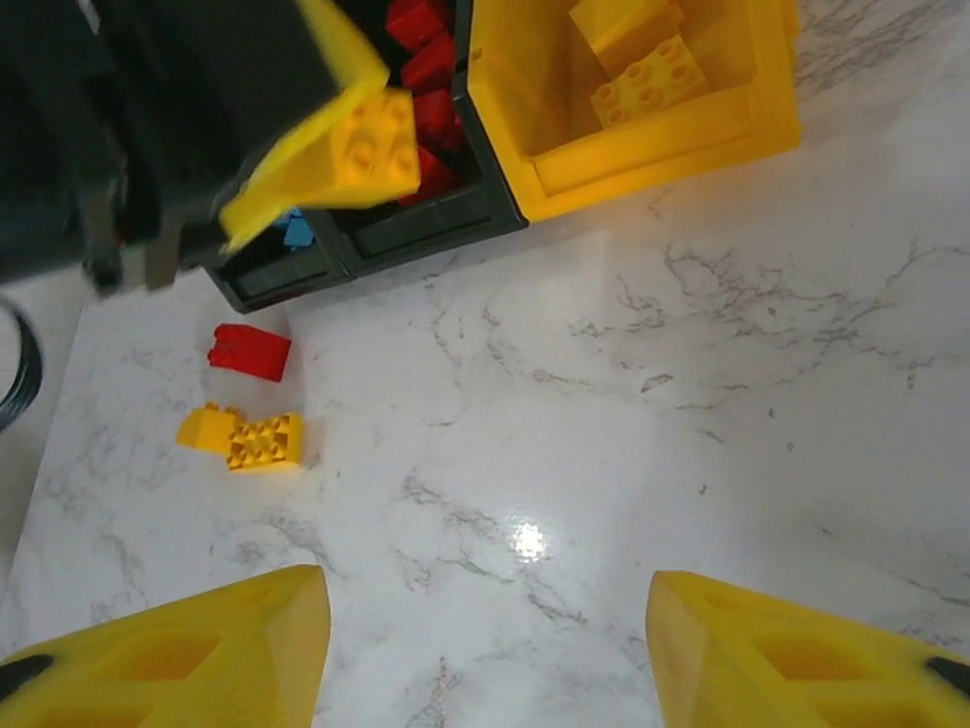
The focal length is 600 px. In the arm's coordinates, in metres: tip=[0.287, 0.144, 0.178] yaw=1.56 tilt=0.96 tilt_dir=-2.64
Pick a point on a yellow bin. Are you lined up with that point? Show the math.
Yellow bin: pixel (534, 69)
Going straight down, the gripper lands at: (748, 597)
Gap right in the image ≈ -0.053 m
Gap up in the image ≈ 0.243 m
Image right, in the arm's axes = (cos(yaw), sin(yaw)) = (cos(1.56), sin(1.56)) = (0.011, 1.000)
Image up, in the arm's axes = (-sin(yaw), cos(yaw)) = (-1.000, 0.011)
Move = gap right × image right + gap up × image up = -0.053 × (0.011, 1.000) + 0.243 × (-1.000, 0.011) = (-0.244, -0.050) m
New position = tip + move = (0.287, 0.144) + (-0.244, -0.050) = (0.043, 0.094) m
Distance to move = √((-0.244)² + (-0.050)²) = 0.249 m
Lined up (within 0.02 m)? 0.249 ≥ 0.02, so no
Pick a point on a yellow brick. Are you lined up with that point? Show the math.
Yellow brick: pixel (664, 79)
Going straight down, the gripper lands at: (748, 597)
Gap right in the image ≈ 0.004 m
Gap up in the image ≈ 0.221 m
Image right, in the arm's axes = (cos(yaw), sin(yaw)) = (cos(1.56), sin(1.56)) = (0.011, 1.000)
Image up, in the arm's axes = (-sin(yaw), cos(yaw)) = (-1.000, 0.011)
Move = gap right × image right + gap up × image up = 0.004 × (0.011, 1.000) + 0.221 × (-1.000, 0.011) = (-0.221, 0.006) m
New position = tip + move = (0.287, 0.144) + (-0.221, 0.006) = (0.066, 0.150) m
Distance to move = √((-0.221)² + 0.006²) = 0.221 m
Lined up (within 0.02 m)? 0.221 ≥ 0.02, so no
